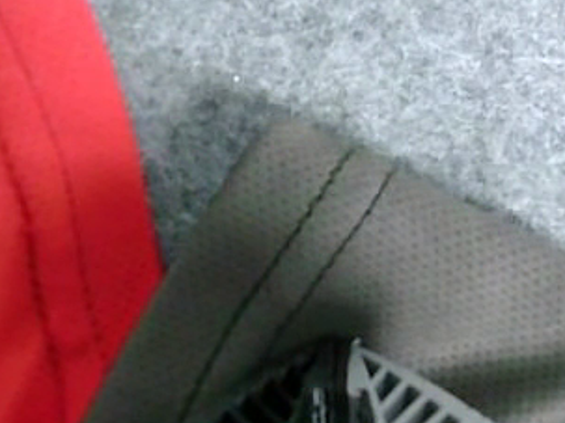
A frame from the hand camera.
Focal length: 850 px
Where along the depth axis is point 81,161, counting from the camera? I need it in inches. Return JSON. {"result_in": 5.5}
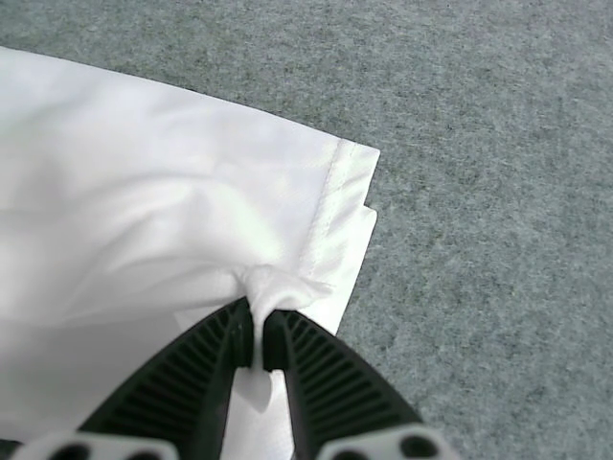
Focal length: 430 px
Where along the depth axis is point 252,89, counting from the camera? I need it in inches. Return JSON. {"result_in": 9.2}
